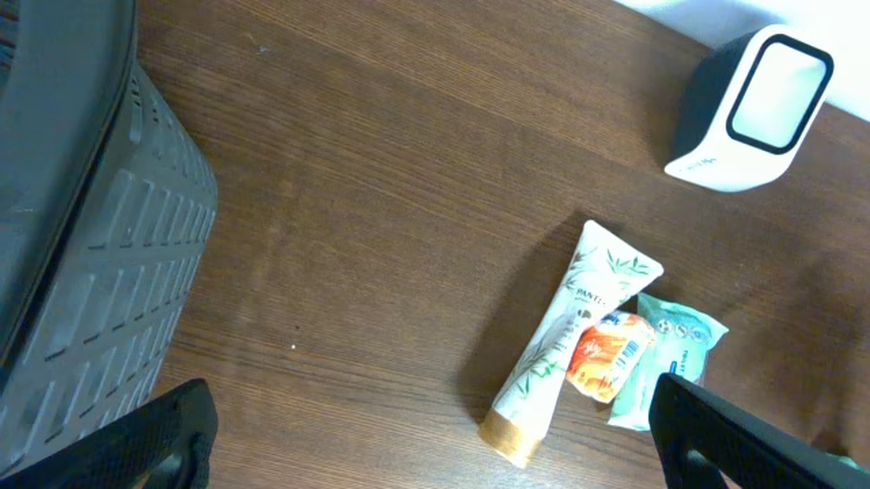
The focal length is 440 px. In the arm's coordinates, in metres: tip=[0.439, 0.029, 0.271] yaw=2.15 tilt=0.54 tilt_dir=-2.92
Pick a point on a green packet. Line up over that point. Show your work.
Green packet: pixel (689, 332)
Spot straight below the gripper: (365, 300)
Offset right in the image ≈ 0.276 m
Offset up in the image ≈ -0.026 m
Image right, in the arm's axes = (cos(yaw), sin(yaw)) = (cos(2.15), sin(2.15)) = (-0.547, 0.837)
Image up, in the arm's axes = (-sin(yaw), cos(yaw)) = (-0.837, -0.547)
Move = offset right · image right + offset up · image up = 0.276 · (-0.547, 0.837) + (-0.026) · (-0.837, -0.547) = (-0.129, 0.245) m
New position = tip + move = (0.439, 0.029) + (-0.129, 0.245) = (0.310, 0.274) m
Distance to move = √((-0.129)² + 0.245²) = 0.277 m
Lined up already (within 0.02 m)? 0.277 ≥ 0.02, so no
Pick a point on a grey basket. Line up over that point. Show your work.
Grey basket: pixel (86, 364)
Spot straight below the gripper: (365, 300)
Offset right in the image ≈ -0.115 m
Offset up in the image ≈ -0.010 m
Image right, in the arm's axes = (cos(yaw), sin(yaw)) = (cos(2.15), sin(2.15)) = (-0.547, 0.837)
Image up, in the arm's axes = (-sin(yaw), cos(yaw)) = (-0.837, -0.547)
Move = offset right · image right + offset up · image up = -0.115 · (-0.547, 0.837) + (-0.010) · (-0.837, -0.547) = (0.071, -0.091) m
New position = tip + move = (0.439, 0.029) + (0.071, -0.091) = (0.510, -0.062) m
Distance to move = √(0.071² + (-0.091)²) = 0.115 m
Lined up already (within 0.02 m)? 0.115 ≥ 0.02, so no
